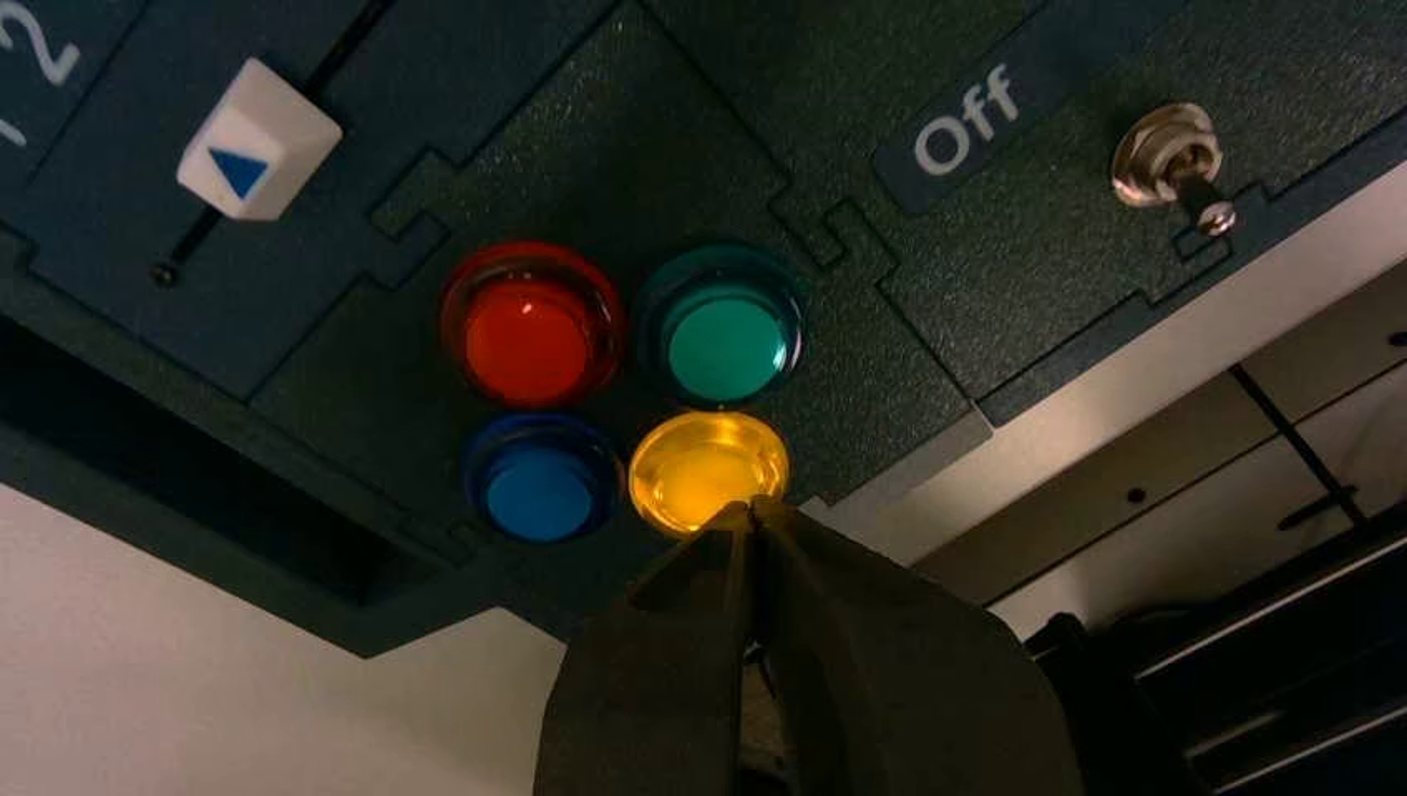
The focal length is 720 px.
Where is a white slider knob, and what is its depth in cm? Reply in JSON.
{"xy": [259, 138], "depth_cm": 9.4}
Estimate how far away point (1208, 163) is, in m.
0.114
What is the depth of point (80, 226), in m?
0.112
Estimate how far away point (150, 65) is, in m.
0.101
